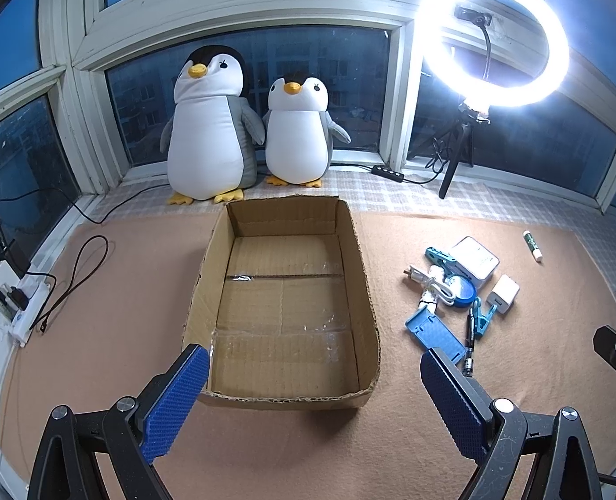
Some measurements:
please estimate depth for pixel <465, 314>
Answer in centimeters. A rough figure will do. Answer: 29 cm
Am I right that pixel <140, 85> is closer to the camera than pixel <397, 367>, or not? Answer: no
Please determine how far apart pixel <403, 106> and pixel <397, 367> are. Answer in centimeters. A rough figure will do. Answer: 55 cm
